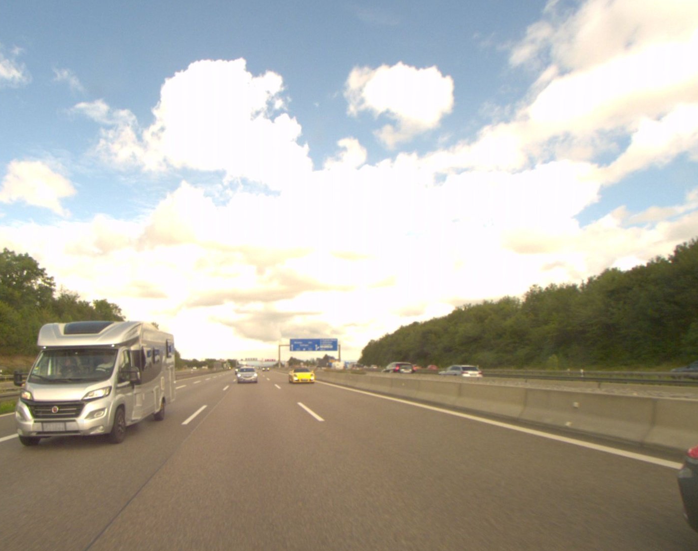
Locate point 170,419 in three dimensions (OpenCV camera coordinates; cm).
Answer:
(-569, 447, 1303)

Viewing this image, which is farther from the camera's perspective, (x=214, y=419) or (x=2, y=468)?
(x=214, y=419)

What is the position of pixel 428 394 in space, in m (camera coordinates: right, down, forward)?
(2.81, 4.49, 17.40)

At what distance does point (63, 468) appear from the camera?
6.36 m

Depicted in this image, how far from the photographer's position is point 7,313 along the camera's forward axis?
49599 mm

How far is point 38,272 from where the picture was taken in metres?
63.7

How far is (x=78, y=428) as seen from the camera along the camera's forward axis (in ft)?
24.0

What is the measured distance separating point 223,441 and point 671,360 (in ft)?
216

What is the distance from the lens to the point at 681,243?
74103 mm

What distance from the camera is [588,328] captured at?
257ft

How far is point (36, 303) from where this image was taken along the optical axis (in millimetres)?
63030

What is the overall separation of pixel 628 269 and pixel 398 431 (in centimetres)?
7681

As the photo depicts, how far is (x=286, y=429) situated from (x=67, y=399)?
5152 mm

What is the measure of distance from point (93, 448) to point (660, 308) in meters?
72.2

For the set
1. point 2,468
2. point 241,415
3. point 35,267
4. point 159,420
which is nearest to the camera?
point 2,468

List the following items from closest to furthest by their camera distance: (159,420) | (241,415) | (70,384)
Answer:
1. (70,384)
2. (159,420)
3. (241,415)

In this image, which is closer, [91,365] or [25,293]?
[91,365]

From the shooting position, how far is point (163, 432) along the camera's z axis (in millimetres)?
10383

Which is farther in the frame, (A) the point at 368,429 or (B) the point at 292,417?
(B) the point at 292,417

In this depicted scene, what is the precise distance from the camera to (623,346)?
69.8 meters

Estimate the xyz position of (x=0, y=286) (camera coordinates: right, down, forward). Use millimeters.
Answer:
(-49587, 668, 56706)

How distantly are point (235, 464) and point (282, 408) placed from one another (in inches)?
350

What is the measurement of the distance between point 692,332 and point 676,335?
251 inches
